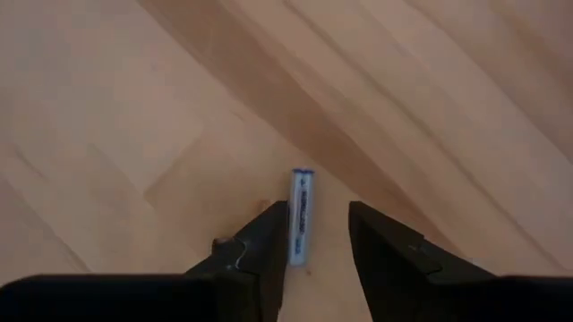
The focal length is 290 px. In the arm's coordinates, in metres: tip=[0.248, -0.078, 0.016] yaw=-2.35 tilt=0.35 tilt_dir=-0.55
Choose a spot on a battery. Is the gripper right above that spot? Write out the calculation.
Battery: pixel (301, 217)
Where the gripper would land: (316, 201)
Gap right in the picture ≈ -0.007 m
Gap up in the picture ≈ -0.007 m
Picture right, in the arm's axes = (cos(yaw), sin(yaw)) = (cos(-2.35), sin(-2.35)) = (-0.703, -0.711)
Picture up, in the arm's axes = (-sin(yaw), cos(yaw)) = (0.711, -0.703)
Move = gap right × picture right + gap up × picture up = -0.007 × (-0.703, -0.711) + (-0.007) × (0.711, -0.703) = (0.000, 0.010) m
New position = tip + move = (0.248, -0.078) + (0.000, 0.010) = (0.248, -0.068) m
Length of the move = √(0.000² + 0.010²) = 0.010 m
Lined up (within 0.02 m)? 0.010 < 0.02, so yes
